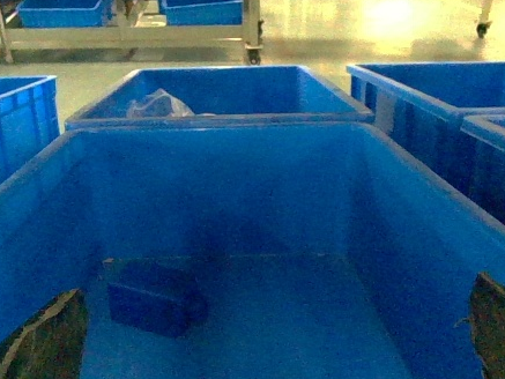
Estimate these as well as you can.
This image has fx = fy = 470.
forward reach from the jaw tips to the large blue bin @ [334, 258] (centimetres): 34.0
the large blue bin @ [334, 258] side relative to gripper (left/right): right
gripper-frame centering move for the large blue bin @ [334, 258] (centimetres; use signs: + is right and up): 10.7, -25.4
